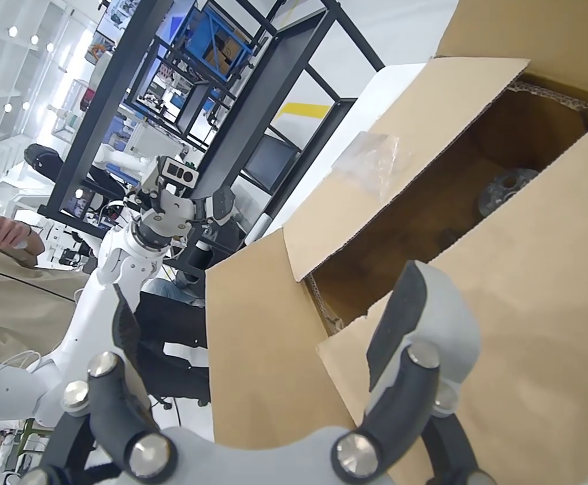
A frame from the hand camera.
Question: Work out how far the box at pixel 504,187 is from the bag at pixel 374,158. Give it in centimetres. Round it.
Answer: Approximately 14 centimetres.

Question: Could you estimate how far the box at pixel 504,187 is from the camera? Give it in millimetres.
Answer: Approximately 287 millimetres.

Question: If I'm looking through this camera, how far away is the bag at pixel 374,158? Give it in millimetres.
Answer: Approximately 266 millimetres.

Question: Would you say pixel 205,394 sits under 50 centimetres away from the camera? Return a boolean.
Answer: False

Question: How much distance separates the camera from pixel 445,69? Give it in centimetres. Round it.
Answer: Approximately 25 centimetres.

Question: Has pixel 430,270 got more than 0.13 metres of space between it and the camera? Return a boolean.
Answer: False

